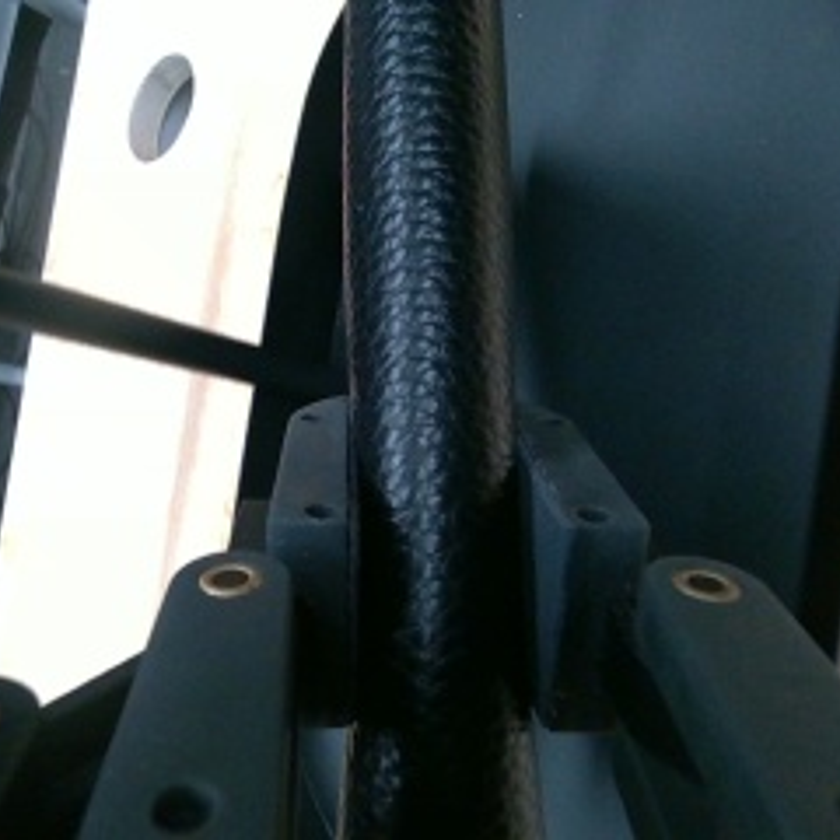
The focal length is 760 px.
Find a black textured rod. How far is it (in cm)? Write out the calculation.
Pixel: (432, 351)
Endpoints: (352, 420), (513, 419)
Size in the image = sqrt((513 - 352)^2 + (420 - 419)^2) = 161 px
Physical size: about 1.9 cm
Distance from the camera = focal length * physical size / size in the image = 760 * 1.9 / 161 = 9.0 cm
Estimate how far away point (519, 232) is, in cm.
21.3
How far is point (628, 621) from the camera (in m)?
0.07
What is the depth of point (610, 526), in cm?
7.6
